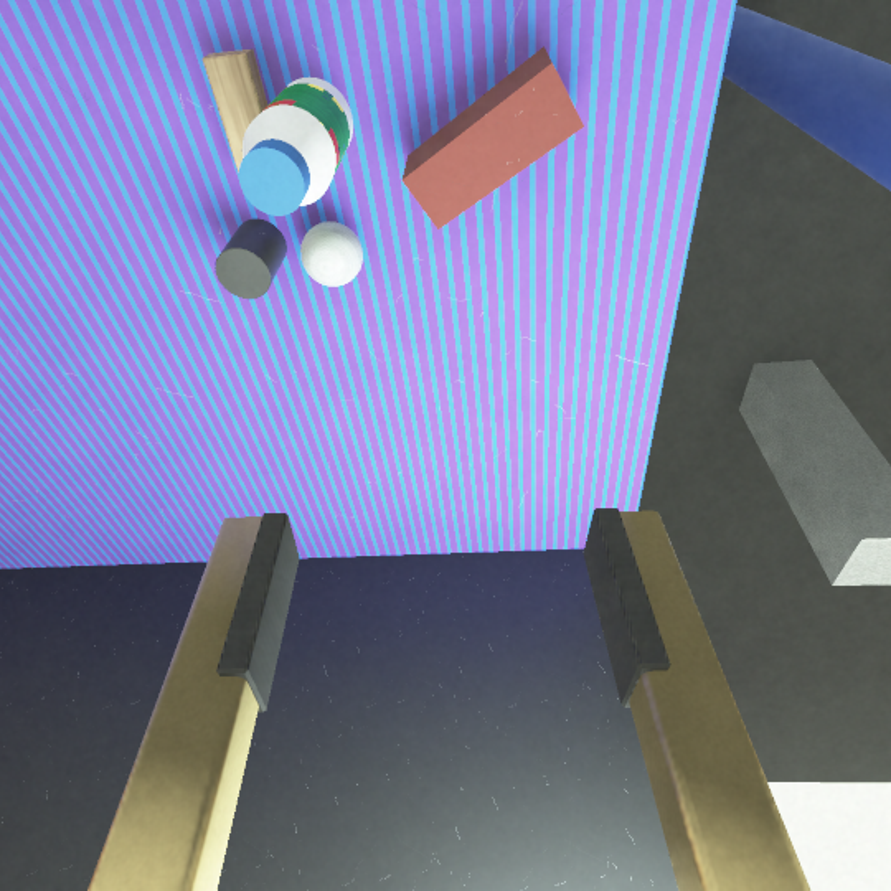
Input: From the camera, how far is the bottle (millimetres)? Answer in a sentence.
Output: I'd say 263 mm.
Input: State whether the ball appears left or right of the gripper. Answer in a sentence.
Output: Pretty sure it's left.
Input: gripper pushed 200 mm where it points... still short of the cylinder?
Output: yes
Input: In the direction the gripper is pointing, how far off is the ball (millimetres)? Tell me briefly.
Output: Around 264 mm to go.
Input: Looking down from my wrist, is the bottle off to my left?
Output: yes
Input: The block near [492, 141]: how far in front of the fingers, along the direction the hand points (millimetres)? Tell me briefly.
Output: About 250 mm along the axis.
